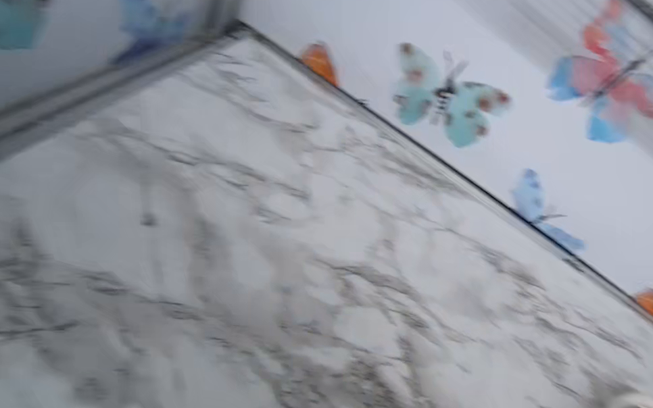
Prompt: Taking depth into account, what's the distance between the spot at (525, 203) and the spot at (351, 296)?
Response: approximately 12.6in

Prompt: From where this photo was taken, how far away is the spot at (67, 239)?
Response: approximately 12.9in

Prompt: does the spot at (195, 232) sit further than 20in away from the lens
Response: no

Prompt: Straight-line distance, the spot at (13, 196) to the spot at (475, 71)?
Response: approximately 16.9in

